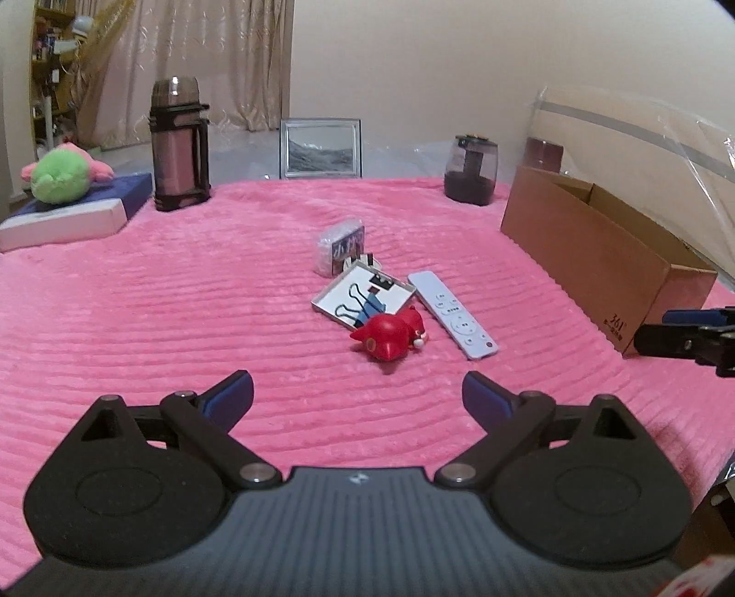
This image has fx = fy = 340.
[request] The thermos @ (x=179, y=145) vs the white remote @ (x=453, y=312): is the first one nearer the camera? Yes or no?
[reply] No.
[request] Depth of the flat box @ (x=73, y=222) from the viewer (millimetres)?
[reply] 483 mm.
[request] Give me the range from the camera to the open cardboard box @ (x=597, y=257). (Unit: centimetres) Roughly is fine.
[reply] 36 cm.
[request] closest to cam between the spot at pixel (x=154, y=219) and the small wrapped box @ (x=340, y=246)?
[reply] The small wrapped box @ (x=340, y=246).
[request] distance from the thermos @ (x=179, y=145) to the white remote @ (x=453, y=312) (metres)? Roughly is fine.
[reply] 0.60 m.
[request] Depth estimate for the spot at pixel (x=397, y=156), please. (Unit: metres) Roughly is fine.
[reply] 1.18 m.
